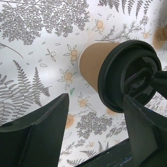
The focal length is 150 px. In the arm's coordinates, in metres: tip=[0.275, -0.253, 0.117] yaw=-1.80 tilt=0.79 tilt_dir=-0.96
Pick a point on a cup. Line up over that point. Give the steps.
Cup: pixel (92, 66)
Going straight down, the gripper lands at: (60, 74)
Gap right in the picture ~ 0.020 m
Gap up in the picture ~ 0.022 m
Picture right, in the arm's axes = (cos(yaw), sin(yaw)) = (cos(-1.80), sin(-1.80)) = (-0.227, -0.974)
Picture up, in the arm's axes = (-sin(yaw), cos(yaw)) = (0.974, -0.227)
Move = gap right * picture right + gap up * picture up = 0.020 * (-0.227, -0.974) + 0.022 * (0.974, -0.227) = (0.017, -0.024) m
Goal = tip + move = (0.275, -0.253) + (0.017, -0.024) = (0.292, -0.277) m
Distance to move = sqrt(0.017**2 + (-0.024)**2) = 0.029 m
Lined up before moving (within 0.02 m)? 0.029 >= 0.02, so no
